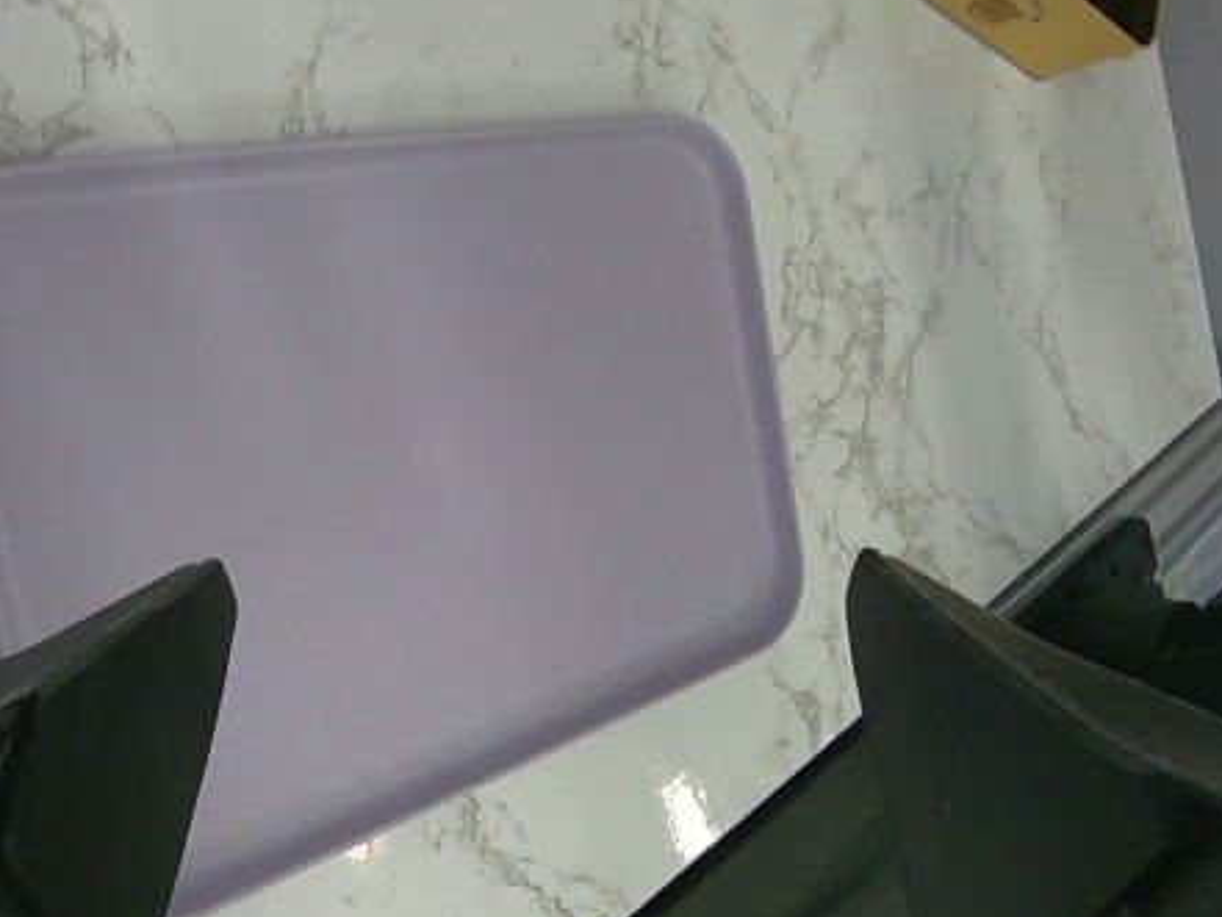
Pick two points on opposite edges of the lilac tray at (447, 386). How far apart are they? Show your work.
Real size ≈ 22.2 cm
Edge pixels: (305, 146), (458, 790)
Apparent size = √((458 − 305)² + (790 − 146)²) = 662 px
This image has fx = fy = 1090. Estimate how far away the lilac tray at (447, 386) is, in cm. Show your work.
Distance = focal length × real size / apparent size = 1090 × 22.2 / 662 = 36.6 cm
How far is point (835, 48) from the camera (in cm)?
49.9
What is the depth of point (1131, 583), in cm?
63.3
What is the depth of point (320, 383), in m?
0.350
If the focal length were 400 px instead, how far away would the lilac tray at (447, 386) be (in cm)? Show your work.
Distance = focal length × real size / apparent size = 400 × 22.2 / 662 = 13.4 cm
